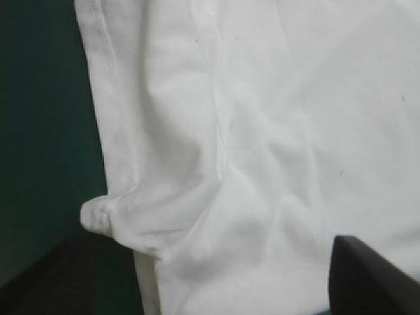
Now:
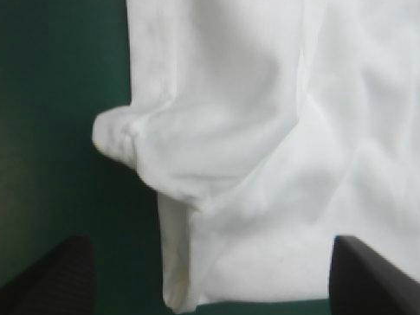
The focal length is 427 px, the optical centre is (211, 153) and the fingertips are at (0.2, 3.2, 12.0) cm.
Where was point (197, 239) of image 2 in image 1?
[163, 283]
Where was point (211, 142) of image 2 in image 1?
[162, 207]
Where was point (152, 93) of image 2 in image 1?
[122, 183]
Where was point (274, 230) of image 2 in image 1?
[227, 274]
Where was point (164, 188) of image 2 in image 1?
[132, 244]
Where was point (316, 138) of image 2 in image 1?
[243, 197]
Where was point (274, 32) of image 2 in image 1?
[195, 127]
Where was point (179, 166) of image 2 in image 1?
[141, 227]
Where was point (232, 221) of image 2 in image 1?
[187, 264]
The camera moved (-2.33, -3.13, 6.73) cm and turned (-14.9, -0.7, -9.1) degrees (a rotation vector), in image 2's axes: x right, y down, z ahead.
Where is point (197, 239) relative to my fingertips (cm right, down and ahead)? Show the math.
In image 1: (163, 283)
Lens distortion: small
Without the rotation = (163, 283) rotated by (14.9, 0.7, 9.1) degrees = (160, 160)
Shift in y = 160 − 239 = -79 px
Pixels from centre = 160 − 153 = 7 px
Depth = (focal length × move down − pixels from centre × move ahead) / shift = (427 × (-3.13) − 7 × 6.73) / (-79) = (-1336.51 − 47.11) / (-79) = -1383.62 / (-79) = 17.5 cm
Right of the camera = (x − centre x) × depth / focal length = (197 − 211) × 17.5 / 427 = -0.6 cm
Down from the camera = (y − centre y) × depth / focal length = (239 − 153) × 17.5 / 427 = 3.5 cm
From the fingertips = (right, down, depth) − fingertips = (-0.6, 3.5, 17.5) − (0.2, 3.2, 12.0) = (-0.8, 0.3, 5.5) cm
Between the fingers? no
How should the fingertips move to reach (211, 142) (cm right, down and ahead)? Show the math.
In image 1: (162, 207)
Lens distortion: small
Without the rotation = (162, 207) rotated by (14.9, 0.7, 9.1) degrees = (168, 88)
Shift in y = 88 − 142 = -54 px
Pixels from centre = 88 − 153 = -65 px
Depth = (focal length × move down − pixels from centre × move ahead) / shift = (427 × (-3.13) − (-65) × 6.73) / (-54) = (-1336.51 − (-437.45)) / (-54) = -899.06 / (-54) = 16.6 cm
Right of the camera = (x − centre x) × depth / focal length = (211 − 211) × 16.6 / 427 = 0.0 cm
Down from the camera = (y − centre y) × depth / focal length = (142 − 153) × 16.6 / 427 = -0.4 cm
From the fingertips = (right, down, depth) − fingertips = (0.0, -0.4, 16.6) − (0.2, 3.2, 12.0) = (-0.2, -3.6, 4.6) cm
Between the fingers? no
